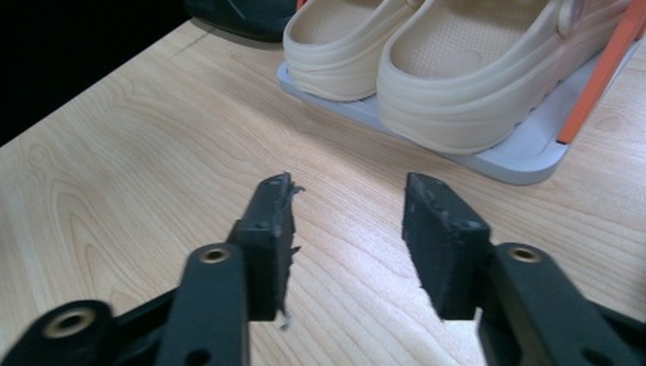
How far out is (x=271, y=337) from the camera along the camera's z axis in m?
0.178

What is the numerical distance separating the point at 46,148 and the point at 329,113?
0.327 m

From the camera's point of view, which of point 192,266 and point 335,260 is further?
point 335,260

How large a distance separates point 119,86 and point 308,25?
284 millimetres

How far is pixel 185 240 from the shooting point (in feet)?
0.771

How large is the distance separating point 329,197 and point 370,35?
114 millimetres

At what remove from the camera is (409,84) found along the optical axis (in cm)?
17.8

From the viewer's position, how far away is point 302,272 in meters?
0.196

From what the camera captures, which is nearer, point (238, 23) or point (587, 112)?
point (587, 112)

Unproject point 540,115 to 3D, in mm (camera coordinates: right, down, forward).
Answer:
(136, -42, 205)

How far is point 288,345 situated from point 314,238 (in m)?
0.062

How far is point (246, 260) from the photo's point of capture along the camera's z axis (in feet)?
0.240

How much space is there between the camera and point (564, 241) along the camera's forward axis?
168 millimetres

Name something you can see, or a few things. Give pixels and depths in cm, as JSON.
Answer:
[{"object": "clogs", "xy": [448, 84], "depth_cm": 16.9}]

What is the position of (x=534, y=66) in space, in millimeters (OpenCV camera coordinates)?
(114, -62, 176)

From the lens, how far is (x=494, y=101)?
173mm

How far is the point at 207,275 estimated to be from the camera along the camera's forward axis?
0.212 feet

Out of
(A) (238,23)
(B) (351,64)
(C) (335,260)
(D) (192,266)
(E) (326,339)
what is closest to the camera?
(D) (192,266)
